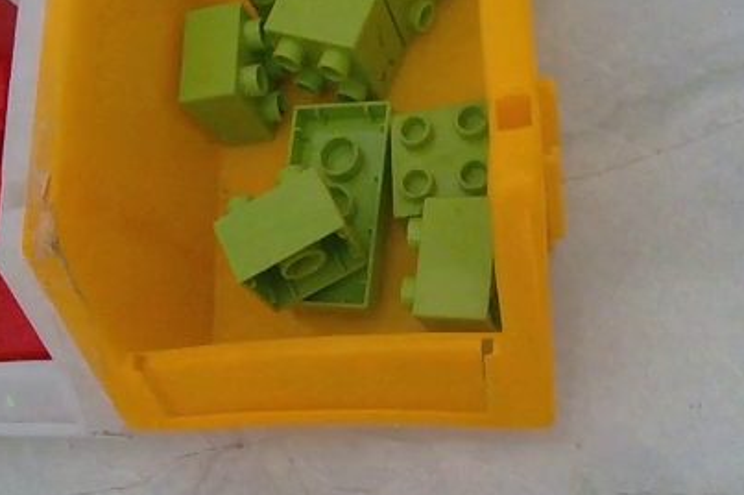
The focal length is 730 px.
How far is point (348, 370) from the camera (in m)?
0.180
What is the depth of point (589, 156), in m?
0.209
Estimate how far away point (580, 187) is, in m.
0.208
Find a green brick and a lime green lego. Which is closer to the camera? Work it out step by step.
Green brick: at (288, 241), depth ≈ 18.4 cm
Lime green lego: at (231, 96), depth ≈ 21.7 cm
Comparison: 18.4 < 21.7
Closer: green brick
